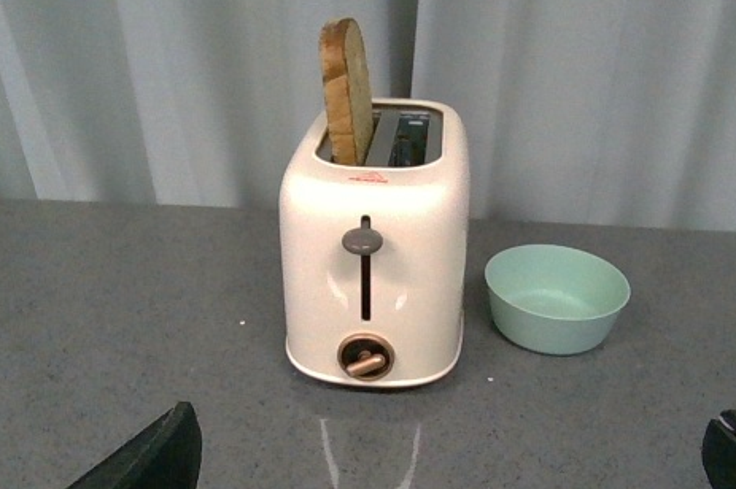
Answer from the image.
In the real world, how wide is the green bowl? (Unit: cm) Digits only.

11.3

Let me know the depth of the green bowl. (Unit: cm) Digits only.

58.3

